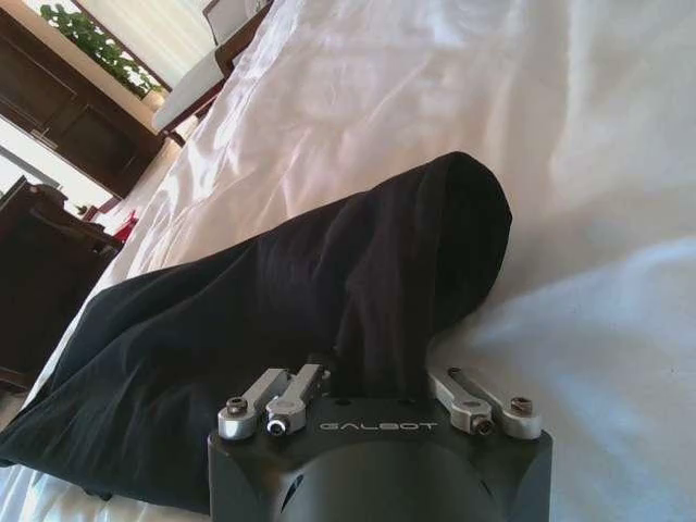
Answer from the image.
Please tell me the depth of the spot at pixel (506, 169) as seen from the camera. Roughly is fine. 24 cm
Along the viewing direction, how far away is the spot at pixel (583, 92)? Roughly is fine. 23 cm
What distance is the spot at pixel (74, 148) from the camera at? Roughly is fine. 426 cm
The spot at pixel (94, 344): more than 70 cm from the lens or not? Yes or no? No
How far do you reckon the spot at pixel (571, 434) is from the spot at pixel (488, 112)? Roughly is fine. 20 cm
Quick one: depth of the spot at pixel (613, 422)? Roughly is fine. 14 cm
